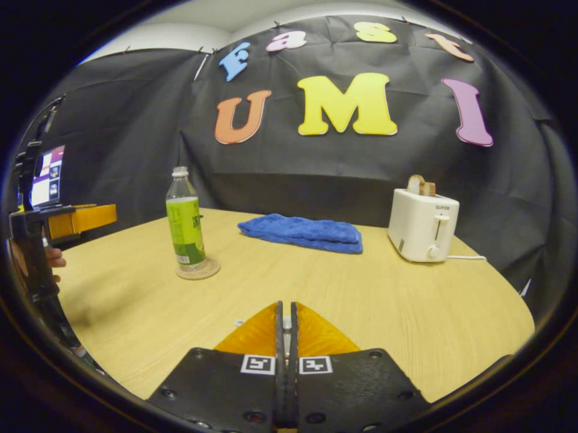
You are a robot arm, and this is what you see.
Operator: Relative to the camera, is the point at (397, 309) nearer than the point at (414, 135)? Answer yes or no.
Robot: Yes
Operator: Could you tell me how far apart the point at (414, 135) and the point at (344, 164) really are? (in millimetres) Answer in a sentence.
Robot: The distance separating the point at (414, 135) and the point at (344, 164) is roughly 280 millimetres.
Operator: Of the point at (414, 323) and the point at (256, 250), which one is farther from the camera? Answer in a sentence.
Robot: Between the point at (256, 250) and the point at (414, 323), the greater distance from the camera belongs to the point at (256, 250).
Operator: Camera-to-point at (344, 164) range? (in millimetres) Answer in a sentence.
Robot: In this image, the depth of the point at (344, 164) is roughly 616 millimetres.
